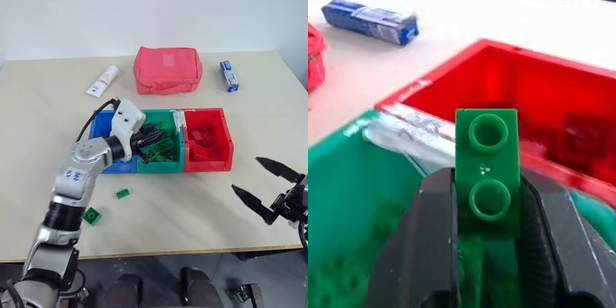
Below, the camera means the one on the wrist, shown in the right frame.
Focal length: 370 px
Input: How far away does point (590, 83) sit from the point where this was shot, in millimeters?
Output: About 246 mm from the camera.
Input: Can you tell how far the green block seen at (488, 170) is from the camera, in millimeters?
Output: Roughly 89 mm from the viewpoint.
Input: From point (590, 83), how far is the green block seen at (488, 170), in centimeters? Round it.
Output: Roughly 18 cm.
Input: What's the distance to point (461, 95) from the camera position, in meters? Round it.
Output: 0.27 m from the camera.
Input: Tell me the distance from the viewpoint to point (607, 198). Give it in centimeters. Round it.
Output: Depth: 15 cm.
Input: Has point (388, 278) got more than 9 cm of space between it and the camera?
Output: No
